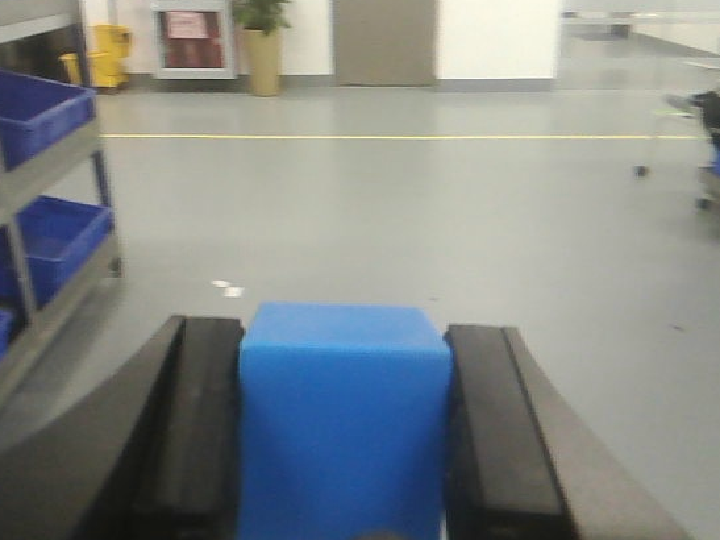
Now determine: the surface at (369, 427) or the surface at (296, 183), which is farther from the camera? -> the surface at (296, 183)
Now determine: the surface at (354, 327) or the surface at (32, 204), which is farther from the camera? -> the surface at (32, 204)
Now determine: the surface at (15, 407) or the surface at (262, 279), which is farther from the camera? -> the surface at (262, 279)
